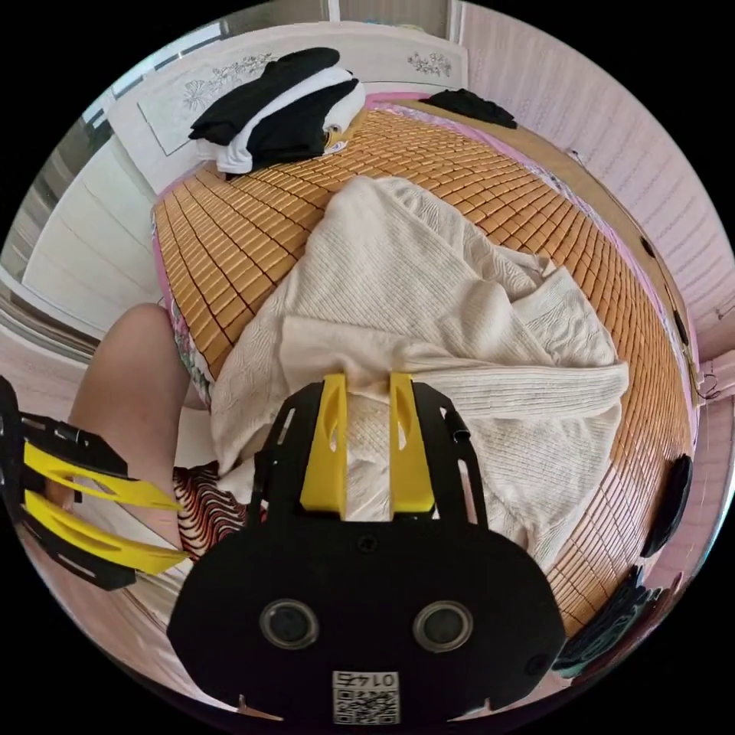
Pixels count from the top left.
### Less than 2 cm between the lens and the surface at column 328, row 560? (Y/N)
N.

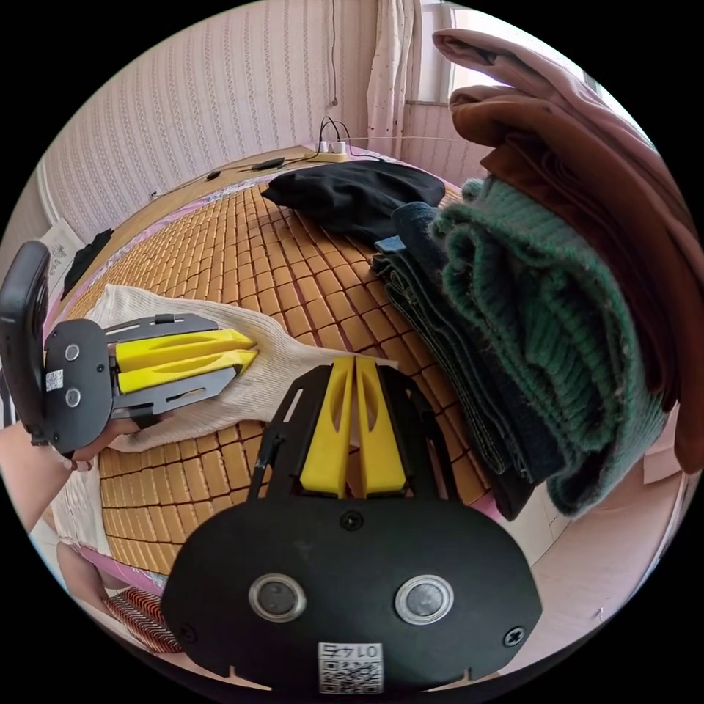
### Less than 27 cm between the lens and the surface at column 198, row 430? (Y/N)
Y.

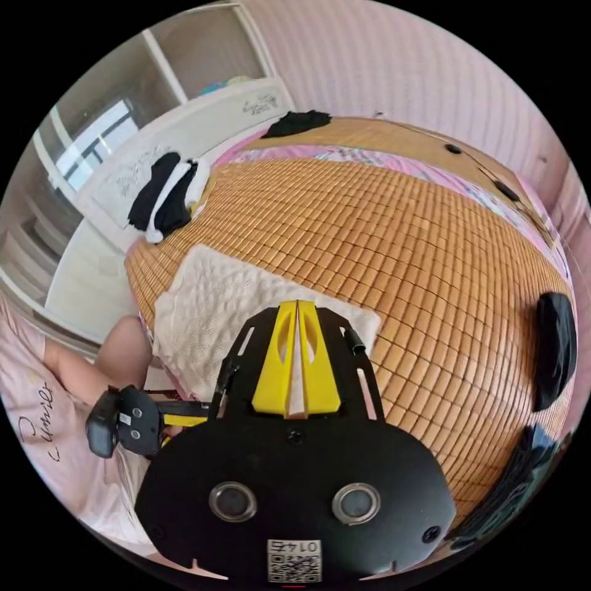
### Less than 30 cm between the lens and the surface at column 205, row 279? (Y/N)
N.

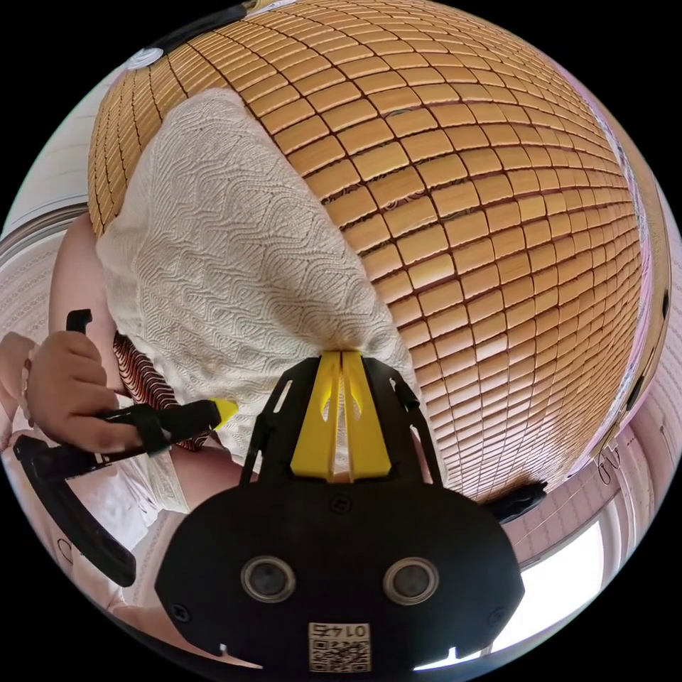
### Less than 15 cm between the lens and the surface at column 489, row 383? (Y/N)
N.

